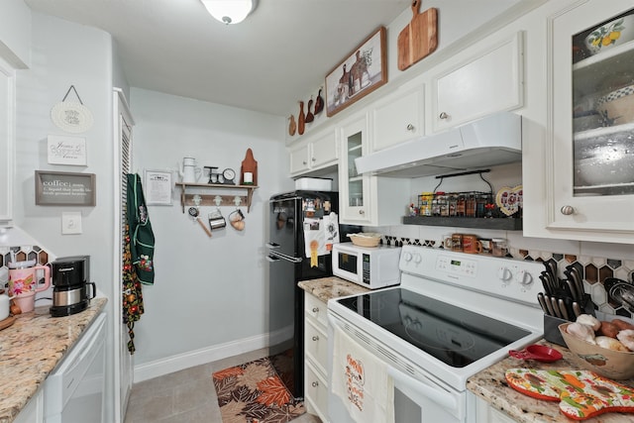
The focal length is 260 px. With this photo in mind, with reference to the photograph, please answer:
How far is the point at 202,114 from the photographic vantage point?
260 cm

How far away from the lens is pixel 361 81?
1.72 meters

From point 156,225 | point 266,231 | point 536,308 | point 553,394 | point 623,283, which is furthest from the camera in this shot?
point 266,231

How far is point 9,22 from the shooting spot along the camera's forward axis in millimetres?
1285

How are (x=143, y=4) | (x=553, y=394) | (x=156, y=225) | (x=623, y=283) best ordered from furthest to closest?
(x=156, y=225) > (x=143, y=4) > (x=623, y=283) > (x=553, y=394)

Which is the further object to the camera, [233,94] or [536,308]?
[233,94]

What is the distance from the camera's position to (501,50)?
3.49 feet

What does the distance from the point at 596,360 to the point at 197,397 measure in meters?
2.42

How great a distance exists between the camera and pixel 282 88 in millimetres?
2334

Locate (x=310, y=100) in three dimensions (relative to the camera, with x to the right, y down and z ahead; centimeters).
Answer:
(-6, -101, 239)

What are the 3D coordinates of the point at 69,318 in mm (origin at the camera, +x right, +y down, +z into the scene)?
(-1234, 534, 1316)

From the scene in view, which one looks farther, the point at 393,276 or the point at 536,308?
the point at 393,276

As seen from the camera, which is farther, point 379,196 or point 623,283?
point 379,196

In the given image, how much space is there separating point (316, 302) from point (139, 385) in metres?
1.80

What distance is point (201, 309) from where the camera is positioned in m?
2.57

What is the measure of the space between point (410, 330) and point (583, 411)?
1.91ft

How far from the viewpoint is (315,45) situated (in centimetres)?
175

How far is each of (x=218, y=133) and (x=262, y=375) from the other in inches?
91.9

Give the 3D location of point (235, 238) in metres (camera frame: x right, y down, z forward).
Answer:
(-0.85, 0.28, 2.74)

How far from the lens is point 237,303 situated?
2.75 m

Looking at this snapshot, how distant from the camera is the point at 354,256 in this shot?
1.82 metres

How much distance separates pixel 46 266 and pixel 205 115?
176cm

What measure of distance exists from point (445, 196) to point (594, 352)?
934 mm
